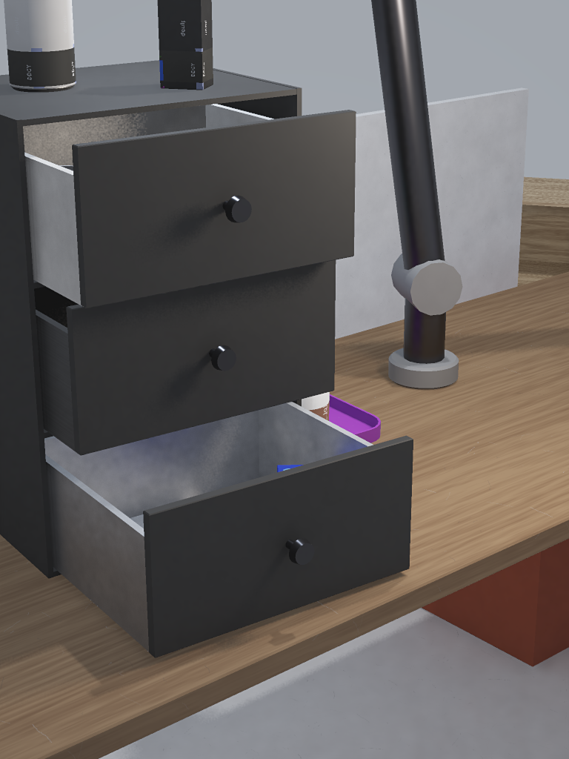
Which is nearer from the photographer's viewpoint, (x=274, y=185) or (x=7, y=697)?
(x=7, y=697)

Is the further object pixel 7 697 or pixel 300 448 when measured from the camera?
pixel 300 448

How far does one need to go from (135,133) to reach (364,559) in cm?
57.4

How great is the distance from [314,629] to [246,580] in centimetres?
9.3

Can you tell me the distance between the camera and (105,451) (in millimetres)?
1654

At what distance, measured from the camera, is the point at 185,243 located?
142.0 cm

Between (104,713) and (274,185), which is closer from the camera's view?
(104,713)

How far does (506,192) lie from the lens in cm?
301.1

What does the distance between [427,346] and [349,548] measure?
0.662m

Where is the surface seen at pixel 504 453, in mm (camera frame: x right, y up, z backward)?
(297, -100, -1902)

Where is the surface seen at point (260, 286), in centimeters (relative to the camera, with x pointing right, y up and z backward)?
(-2.6, 10.1, -153.1)

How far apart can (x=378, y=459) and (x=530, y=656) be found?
5.019ft

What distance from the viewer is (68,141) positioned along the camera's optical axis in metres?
1.633

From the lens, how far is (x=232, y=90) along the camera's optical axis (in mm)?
1574

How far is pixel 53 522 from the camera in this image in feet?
5.135

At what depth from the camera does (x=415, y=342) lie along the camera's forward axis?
6.978 ft

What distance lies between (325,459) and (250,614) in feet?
0.587

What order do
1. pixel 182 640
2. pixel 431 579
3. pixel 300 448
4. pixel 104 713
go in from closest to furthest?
pixel 104 713, pixel 182 640, pixel 431 579, pixel 300 448

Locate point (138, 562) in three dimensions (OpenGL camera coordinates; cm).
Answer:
(-14.5, -18.2, -140.2)

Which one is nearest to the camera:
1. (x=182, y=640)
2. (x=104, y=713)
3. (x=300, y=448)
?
(x=104, y=713)

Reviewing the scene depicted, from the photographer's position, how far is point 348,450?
1618 millimetres

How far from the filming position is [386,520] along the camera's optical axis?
1540mm

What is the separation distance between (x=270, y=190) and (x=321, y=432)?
329 mm
